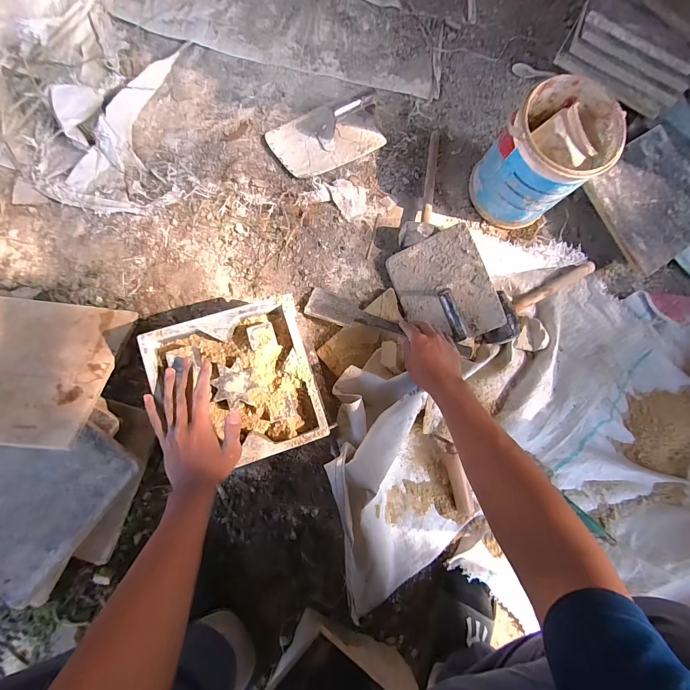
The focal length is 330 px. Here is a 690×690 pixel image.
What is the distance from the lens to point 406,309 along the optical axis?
65.3 centimetres

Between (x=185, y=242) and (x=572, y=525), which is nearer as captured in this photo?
(x=572, y=525)

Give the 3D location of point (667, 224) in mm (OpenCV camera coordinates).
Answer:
(660, -246, 672)

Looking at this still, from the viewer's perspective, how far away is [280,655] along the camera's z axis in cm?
53.6

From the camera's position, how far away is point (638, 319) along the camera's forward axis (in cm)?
70.6

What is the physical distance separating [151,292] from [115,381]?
17.7 cm

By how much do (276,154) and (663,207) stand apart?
0.801 metres

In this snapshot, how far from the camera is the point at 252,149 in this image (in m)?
0.679

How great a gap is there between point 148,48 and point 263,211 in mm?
424

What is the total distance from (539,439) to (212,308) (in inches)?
27.62

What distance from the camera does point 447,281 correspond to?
62.5 centimetres

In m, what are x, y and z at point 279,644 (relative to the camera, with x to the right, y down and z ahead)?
(-0.111, 0.505, 0.542)

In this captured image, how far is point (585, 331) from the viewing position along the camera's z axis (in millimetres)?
697

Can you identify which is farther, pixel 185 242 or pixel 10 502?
pixel 185 242

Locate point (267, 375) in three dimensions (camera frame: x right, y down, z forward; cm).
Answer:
(-12.1, 4.7, 50.4)

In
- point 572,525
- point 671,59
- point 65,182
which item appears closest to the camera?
point 572,525

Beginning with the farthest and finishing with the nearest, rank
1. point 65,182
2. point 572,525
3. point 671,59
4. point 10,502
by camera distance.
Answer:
point 671,59
point 65,182
point 10,502
point 572,525

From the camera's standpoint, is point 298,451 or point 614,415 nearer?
point 298,451

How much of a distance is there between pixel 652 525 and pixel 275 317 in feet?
2.801

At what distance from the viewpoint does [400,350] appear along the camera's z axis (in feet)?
1.929

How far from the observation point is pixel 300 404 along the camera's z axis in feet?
1.704

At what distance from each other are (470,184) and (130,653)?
0.864 metres

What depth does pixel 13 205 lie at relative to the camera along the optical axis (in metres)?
0.605
